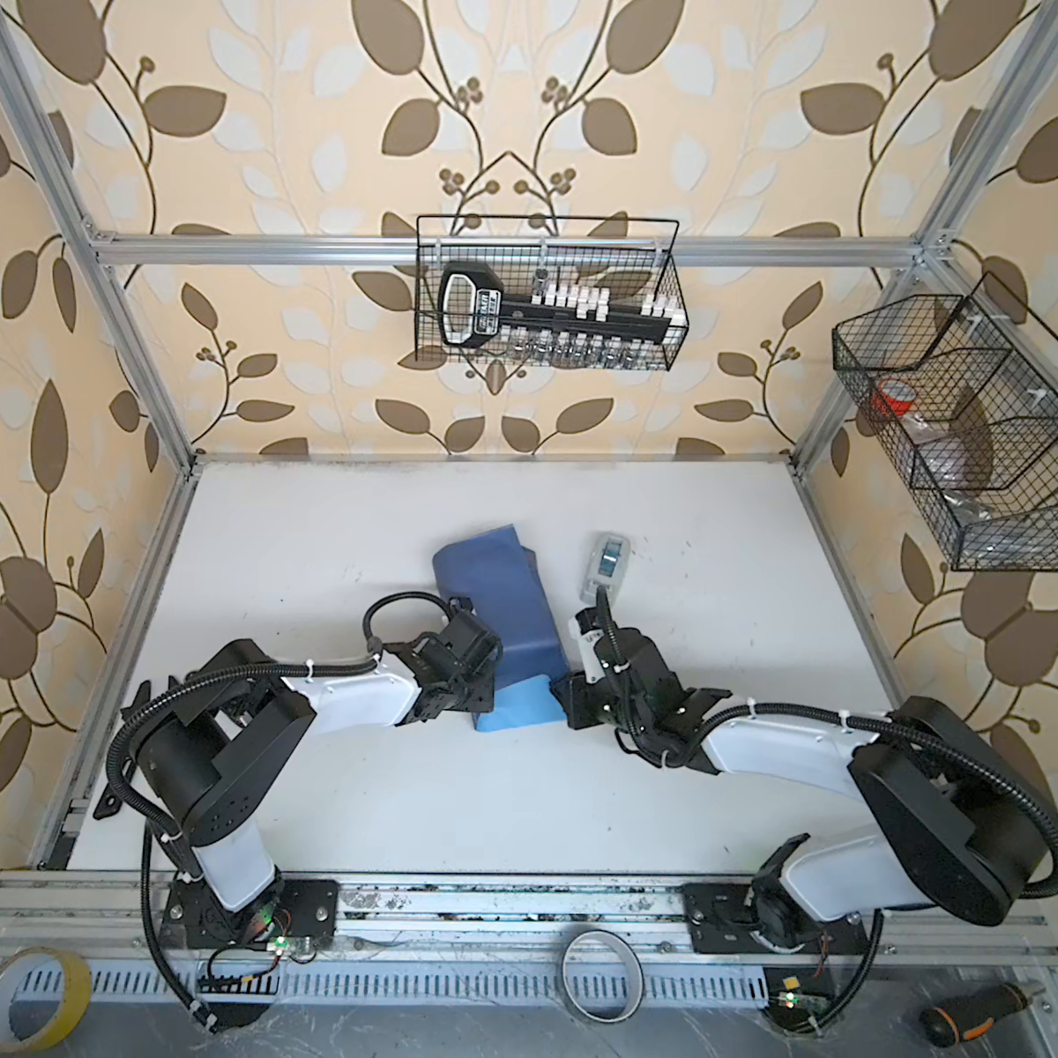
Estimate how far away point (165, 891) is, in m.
0.773
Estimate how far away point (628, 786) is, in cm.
82.6
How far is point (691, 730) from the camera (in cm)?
64.2
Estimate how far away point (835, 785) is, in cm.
51.9
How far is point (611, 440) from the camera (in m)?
1.225
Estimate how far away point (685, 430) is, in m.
1.201
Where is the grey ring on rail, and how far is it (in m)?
(602, 975), 0.722 m
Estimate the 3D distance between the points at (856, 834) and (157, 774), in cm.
58.7
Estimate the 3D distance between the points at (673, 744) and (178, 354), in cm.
95.9
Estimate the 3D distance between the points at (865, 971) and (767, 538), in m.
0.620
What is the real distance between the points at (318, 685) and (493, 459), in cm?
79.4
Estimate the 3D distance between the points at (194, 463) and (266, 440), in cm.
14.8
